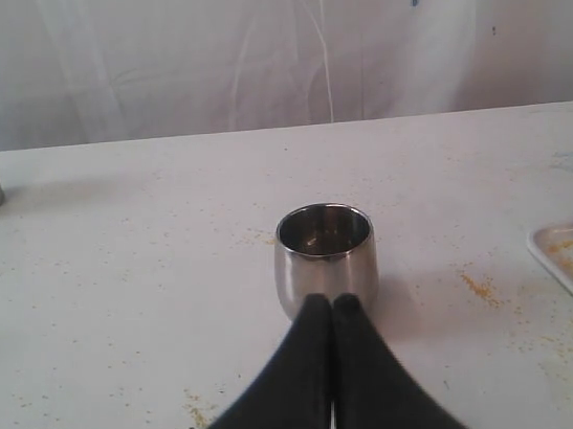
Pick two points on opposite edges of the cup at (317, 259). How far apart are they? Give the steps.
Actual size ~ 6.8 cm
Edge pixels: (274, 264), (375, 253)
Size in the image = sqrt((375 - 274)**2 + (264 - 253)**2) = 102 px
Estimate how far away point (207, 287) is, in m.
0.424
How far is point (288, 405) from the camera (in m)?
0.073
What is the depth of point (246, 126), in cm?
79.5
